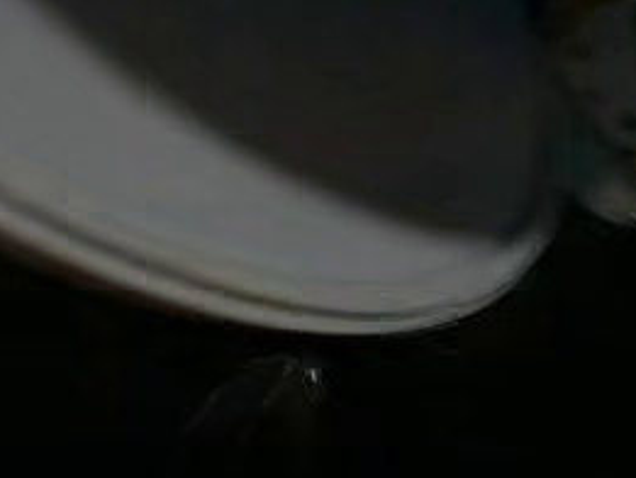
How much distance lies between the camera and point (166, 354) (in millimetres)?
175

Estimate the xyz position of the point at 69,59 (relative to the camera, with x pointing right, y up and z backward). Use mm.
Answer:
(-43, 32, -181)

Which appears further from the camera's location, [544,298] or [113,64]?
[544,298]

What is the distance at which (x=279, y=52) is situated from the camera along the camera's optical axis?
0.218 m

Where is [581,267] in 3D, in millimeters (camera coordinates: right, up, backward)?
(75, -8, -271)

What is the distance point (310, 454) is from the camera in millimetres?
99

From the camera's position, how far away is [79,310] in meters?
0.174

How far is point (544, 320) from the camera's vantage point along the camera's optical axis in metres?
0.248

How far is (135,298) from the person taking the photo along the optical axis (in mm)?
171

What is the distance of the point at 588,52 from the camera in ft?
0.928

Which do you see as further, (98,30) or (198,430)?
(98,30)

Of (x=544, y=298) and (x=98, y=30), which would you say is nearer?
(x=98, y=30)

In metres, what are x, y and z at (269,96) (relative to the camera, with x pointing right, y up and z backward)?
(-0.009, 0.030, -0.208)

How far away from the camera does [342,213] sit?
202 mm

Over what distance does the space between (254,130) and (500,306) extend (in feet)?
0.267

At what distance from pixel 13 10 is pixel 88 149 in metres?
0.029

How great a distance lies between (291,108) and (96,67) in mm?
43

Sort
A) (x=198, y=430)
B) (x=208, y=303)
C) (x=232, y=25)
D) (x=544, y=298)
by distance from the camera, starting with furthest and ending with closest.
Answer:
(x=544, y=298) → (x=232, y=25) → (x=208, y=303) → (x=198, y=430)

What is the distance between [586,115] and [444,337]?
3.93 inches

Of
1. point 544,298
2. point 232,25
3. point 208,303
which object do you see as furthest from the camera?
point 544,298

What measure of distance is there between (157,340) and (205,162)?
0.113 ft

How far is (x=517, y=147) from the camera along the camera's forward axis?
0.256 m

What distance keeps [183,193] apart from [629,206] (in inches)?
6.49
